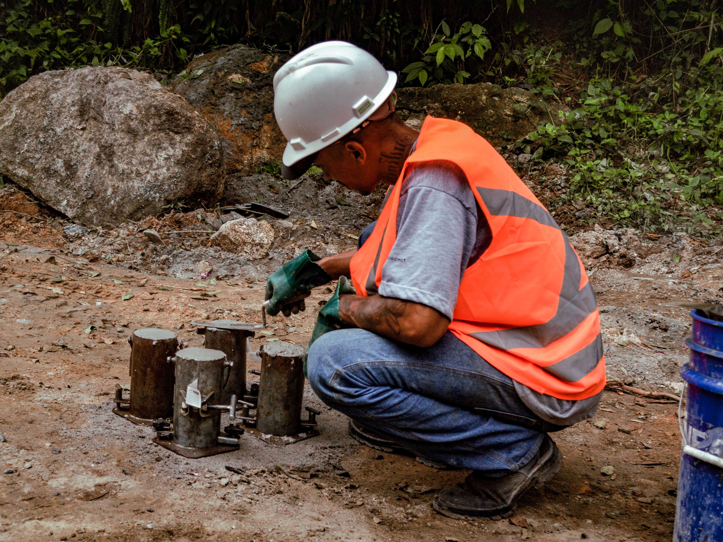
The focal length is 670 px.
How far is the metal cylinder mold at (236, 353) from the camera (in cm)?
279.1
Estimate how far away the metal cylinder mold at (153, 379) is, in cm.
262.7
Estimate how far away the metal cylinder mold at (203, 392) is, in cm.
241.2
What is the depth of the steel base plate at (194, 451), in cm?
244.3
